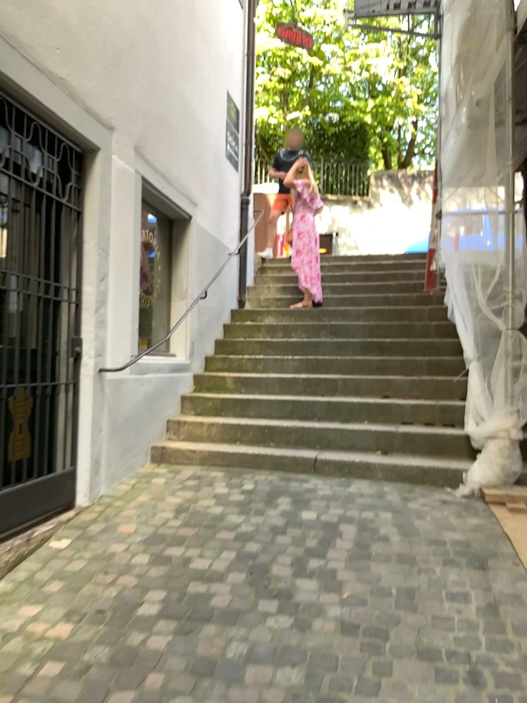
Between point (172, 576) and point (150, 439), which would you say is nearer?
point (172, 576)

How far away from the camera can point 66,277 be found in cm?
347

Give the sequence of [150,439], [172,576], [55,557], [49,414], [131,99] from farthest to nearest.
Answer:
[150,439] > [131,99] > [49,414] > [55,557] > [172,576]

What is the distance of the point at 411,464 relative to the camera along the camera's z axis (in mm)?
4031

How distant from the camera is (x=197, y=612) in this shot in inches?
92.4

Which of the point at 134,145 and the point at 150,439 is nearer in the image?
the point at 134,145

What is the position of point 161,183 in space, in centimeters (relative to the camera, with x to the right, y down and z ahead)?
(-82, -131, 469)

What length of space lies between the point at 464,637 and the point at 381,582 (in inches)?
17.9

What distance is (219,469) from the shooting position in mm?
4082

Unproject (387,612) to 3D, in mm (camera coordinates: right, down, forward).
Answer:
(483, 1037, 2328)

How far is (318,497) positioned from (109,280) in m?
1.86

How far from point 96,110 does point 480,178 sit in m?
2.41

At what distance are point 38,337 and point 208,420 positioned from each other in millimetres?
1855

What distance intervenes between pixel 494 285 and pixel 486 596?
2167 mm

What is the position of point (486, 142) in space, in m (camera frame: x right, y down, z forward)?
(1.40, -1.31, 3.73)

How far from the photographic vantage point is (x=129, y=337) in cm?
411

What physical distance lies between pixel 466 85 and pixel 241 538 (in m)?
3.19

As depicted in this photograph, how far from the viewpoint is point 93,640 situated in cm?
219

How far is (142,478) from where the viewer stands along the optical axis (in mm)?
3973

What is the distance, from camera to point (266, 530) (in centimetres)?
310

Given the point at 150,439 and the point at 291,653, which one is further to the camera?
the point at 150,439

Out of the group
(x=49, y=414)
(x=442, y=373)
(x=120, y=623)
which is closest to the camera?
(x=120, y=623)

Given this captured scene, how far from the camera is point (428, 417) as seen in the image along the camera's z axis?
4.48m
